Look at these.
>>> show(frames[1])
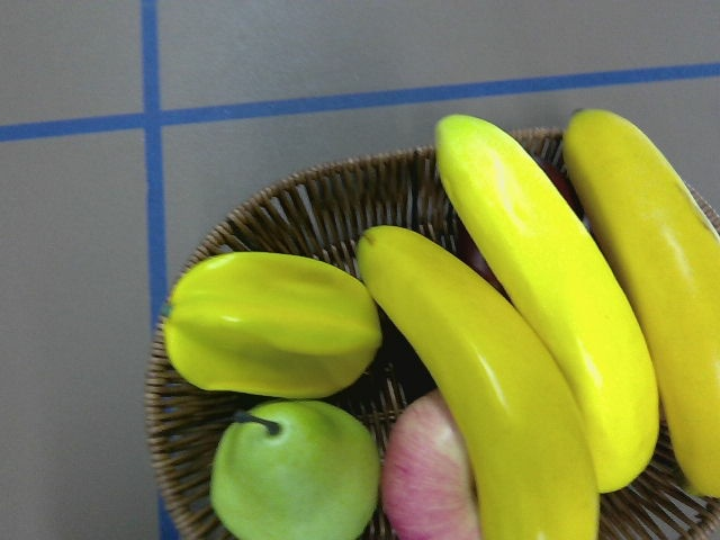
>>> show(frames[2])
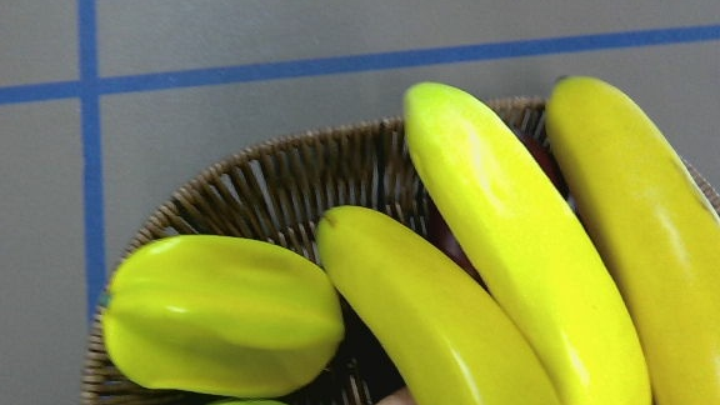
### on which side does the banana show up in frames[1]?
right

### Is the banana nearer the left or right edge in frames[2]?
right

